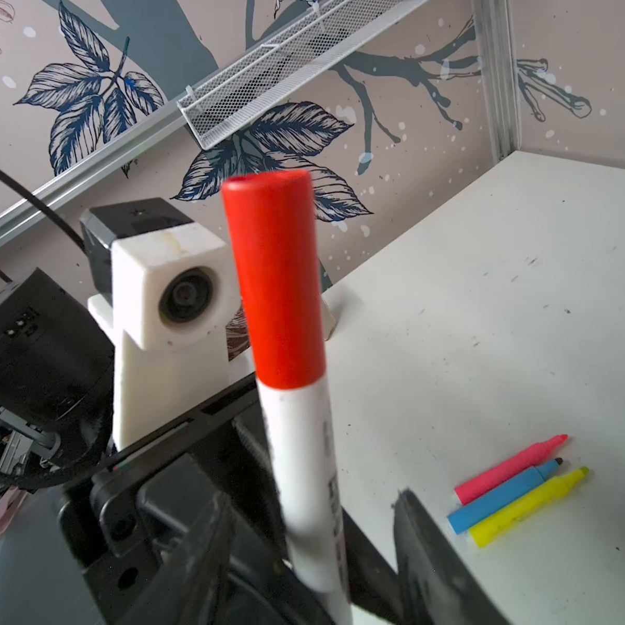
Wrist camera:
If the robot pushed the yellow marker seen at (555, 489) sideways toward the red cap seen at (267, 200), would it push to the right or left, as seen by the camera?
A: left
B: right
A
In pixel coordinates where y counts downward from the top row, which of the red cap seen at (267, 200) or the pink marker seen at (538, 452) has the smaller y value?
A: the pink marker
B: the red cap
B
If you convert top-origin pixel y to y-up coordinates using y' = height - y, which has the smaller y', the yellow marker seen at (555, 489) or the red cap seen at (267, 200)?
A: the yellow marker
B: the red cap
A
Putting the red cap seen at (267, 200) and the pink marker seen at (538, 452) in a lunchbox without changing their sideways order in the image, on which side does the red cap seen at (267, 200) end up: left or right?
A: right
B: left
B
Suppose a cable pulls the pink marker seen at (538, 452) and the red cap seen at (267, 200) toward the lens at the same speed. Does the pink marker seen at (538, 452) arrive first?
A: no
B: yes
A
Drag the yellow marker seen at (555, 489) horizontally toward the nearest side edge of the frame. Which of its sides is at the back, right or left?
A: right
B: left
B
